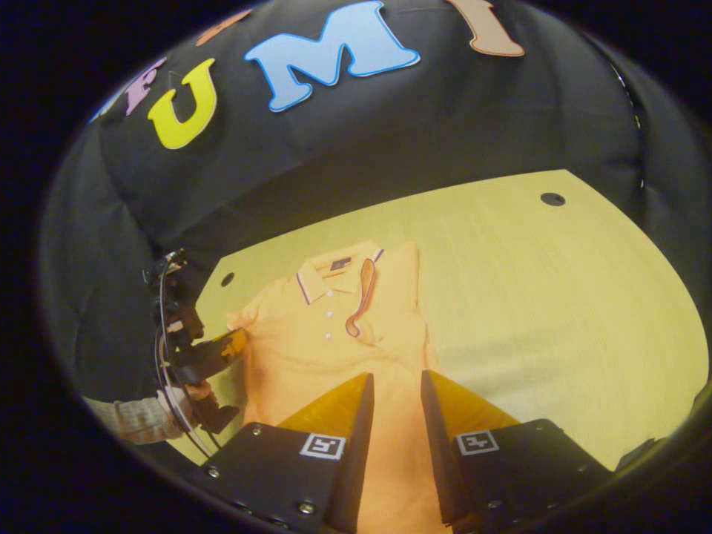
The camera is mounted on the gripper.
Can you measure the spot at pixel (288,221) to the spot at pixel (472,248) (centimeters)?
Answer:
51.9 centimeters
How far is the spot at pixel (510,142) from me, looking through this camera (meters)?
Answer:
0.403 meters
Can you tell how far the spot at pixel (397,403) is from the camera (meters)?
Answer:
0.225 meters
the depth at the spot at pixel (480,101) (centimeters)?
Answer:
34.0 centimeters
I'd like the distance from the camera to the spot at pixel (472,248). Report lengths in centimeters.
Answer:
36.0 centimeters
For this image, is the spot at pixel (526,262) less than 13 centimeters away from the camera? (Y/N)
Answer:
N
